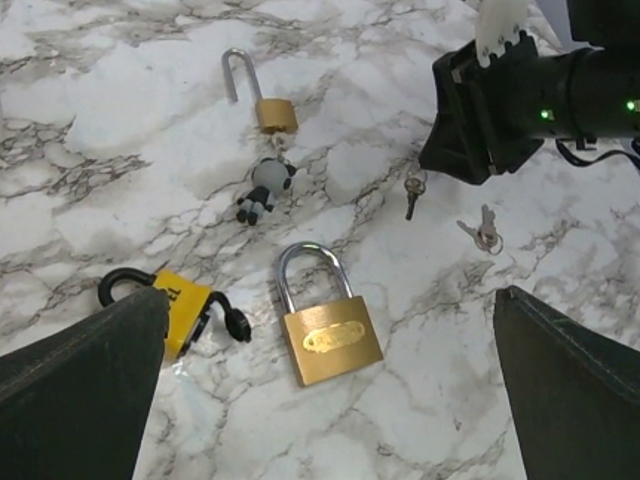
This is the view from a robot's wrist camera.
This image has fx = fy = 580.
**Which sits closer to the camera, the yellow OPEL padlock at 189,312 or the brass padlock at 334,342, in this frame?**
Of the yellow OPEL padlock at 189,312 and the brass padlock at 334,342, the lower depth value goes to the yellow OPEL padlock.

**Before I go further, how long is the brass padlock at 334,342?**
The longest side of the brass padlock at 334,342 is approximately 10.2 centimetres.

**need distance the yellow OPEL padlock at 189,312 to the brass padlock at 334,342**
Measured in 3D, the distance from the yellow OPEL padlock at 189,312 to the brass padlock at 334,342 is 10.6 centimetres.

